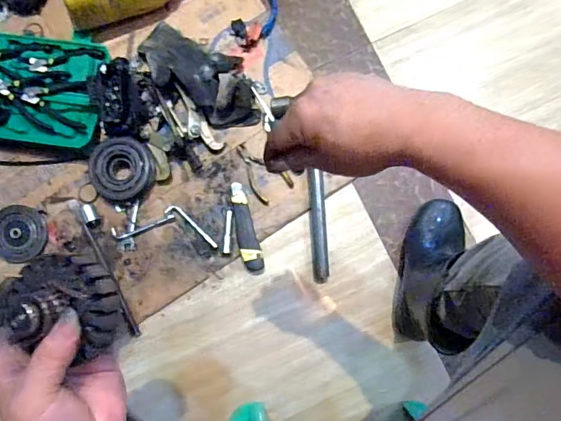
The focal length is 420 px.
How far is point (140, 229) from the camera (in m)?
0.764
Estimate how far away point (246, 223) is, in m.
0.746
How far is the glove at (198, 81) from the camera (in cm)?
75.5
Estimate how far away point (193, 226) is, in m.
0.755
